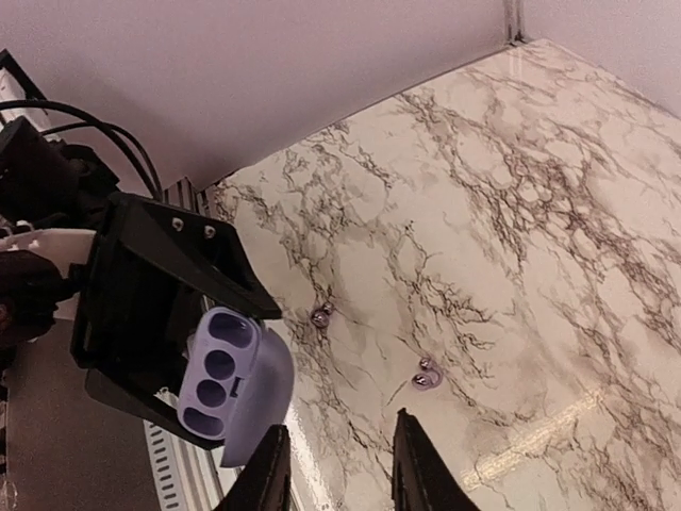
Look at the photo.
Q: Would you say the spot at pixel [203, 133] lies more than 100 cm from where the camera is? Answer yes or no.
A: no
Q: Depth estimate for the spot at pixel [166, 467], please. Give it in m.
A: 0.329 m
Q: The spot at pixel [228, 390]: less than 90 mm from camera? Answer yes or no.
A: no
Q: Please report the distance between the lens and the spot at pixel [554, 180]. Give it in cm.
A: 38.4 cm
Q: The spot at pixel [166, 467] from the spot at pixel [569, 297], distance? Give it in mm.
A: 458 mm
